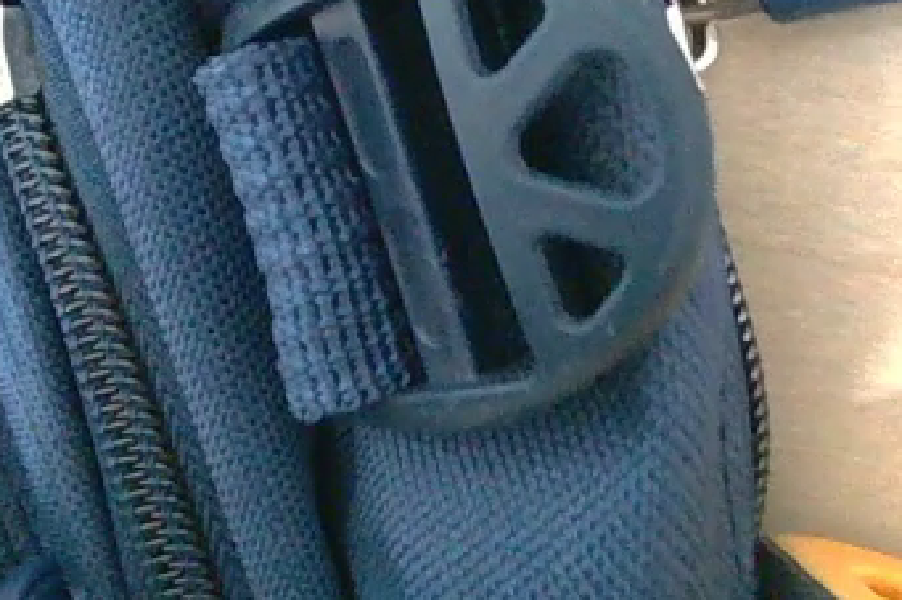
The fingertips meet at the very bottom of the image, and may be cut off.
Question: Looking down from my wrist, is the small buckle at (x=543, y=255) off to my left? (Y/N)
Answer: N.

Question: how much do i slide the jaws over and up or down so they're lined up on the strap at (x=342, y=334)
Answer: Left: 0.1 centimetres, up: 3.2 centimetres.

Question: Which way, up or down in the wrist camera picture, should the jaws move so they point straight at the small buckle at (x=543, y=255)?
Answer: Up.

